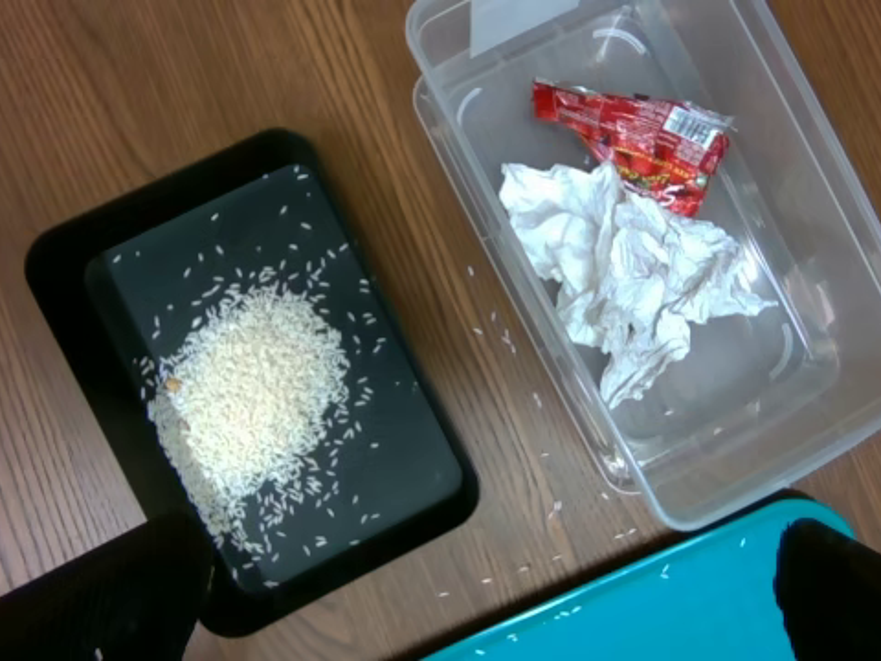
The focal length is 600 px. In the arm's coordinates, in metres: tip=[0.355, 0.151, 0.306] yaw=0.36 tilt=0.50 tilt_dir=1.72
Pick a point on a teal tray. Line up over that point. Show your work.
Teal tray: at (683, 606)
Where the gripper would land: (440, 398)
Error right in the picture ≈ 0.172 m
Error up in the picture ≈ -0.145 m
Picture right, in the arm's axes = (cos(yaw), sin(yaw)) = (cos(0.36), sin(0.36)) = (0.936, 0.352)
Picture up, in the arm's axes = (-sin(yaw), cos(yaw)) = (-0.352, 0.936)
Move = error right * picture right + error up * picture up = 0.172 * (0.936, 0.352) + (-0.145) * (-0.352, 0.936) = (0.212, -0.075) m
Goal = tip + move = (0.355, 0.151) + (0.212, -0.075) = (0.567, 0.076) m
Distance to move = sqrt(0.212^2 + (-0.075)^2) = 0.225 m
Lined up already (within 0.02 m)? 0.225 >= 0.02, so no
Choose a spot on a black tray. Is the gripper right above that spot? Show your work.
Black tray: at (109, 263)
Where the gripper would land: (440, 398)
Error right in the picture ≈ -0.219 m
Error up in the picture ≈ 0.087 m
Picture right, in the arm's axes = (cos(yaw), sin(yaw)) = (cos(0.36), sin(0.36)) = (0.936, 0.352)
Picture up, in the arm's axes = (-sin(yaw), cos(yaw)) = (-0.352, 0.936)
Move = error right * picture right + error up * picture up = -0.219 * (0.936, 0.352) + 0.087 * (-0.352, 0.936) = (-0.236, 0.004) m
Goal = tip + move = (0.355, 0.151) + (-0.236, 0.004) = (0.119, 0.155) m
Distance to move = sqrt((-0.236)^2 + 0.004^2) = 0.236 m
Lined up (within 0.02 m)? 0.236 >= 0.02, so no
